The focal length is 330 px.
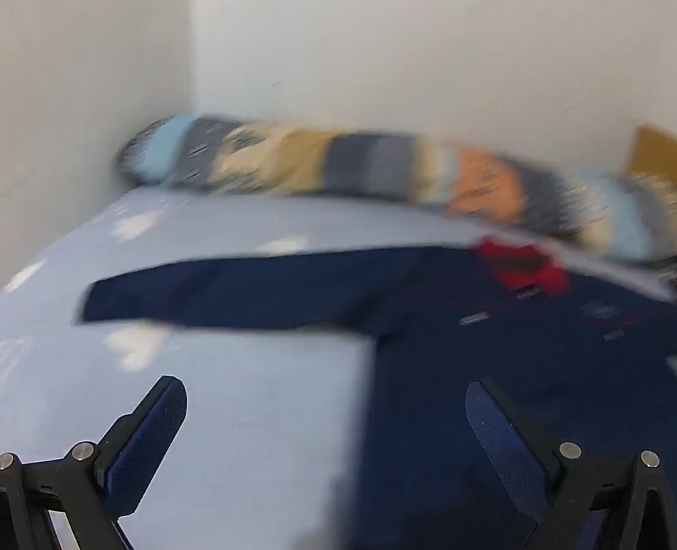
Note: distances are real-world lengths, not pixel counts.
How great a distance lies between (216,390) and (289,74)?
1219 millimetres

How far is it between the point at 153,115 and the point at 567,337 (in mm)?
1340

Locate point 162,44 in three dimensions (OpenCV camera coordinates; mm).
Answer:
(-654, -878, 890)

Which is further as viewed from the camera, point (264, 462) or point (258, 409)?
point (258, 409)

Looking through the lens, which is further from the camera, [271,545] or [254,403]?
[254,403]

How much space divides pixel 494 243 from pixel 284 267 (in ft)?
1.385

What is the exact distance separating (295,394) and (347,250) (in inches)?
12.40

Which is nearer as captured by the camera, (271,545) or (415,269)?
(271,545)

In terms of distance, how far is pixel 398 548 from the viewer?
19.3 centimetres

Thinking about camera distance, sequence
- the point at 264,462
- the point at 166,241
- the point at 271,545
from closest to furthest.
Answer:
the point at 271,545
the point at 264,462
the point at 166,241

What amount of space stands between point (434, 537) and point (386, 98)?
1.293m

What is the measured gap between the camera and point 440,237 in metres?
0.673

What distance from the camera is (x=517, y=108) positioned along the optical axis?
1.047m

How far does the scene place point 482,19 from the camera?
34.64 inches

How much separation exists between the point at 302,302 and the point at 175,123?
2.555 ft

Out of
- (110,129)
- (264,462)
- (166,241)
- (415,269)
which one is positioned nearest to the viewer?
(264,462)

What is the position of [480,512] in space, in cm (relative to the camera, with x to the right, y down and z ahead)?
(12.9, 21.0, 21.7)

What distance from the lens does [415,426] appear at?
29.6 cm

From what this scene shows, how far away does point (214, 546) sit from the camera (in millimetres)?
187

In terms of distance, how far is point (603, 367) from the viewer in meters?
0.347

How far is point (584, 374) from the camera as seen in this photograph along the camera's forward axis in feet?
1.117

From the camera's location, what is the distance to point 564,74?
35.88 inches

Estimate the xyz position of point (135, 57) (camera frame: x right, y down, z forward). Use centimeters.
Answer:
(-67.6, -74.0, 77.4)
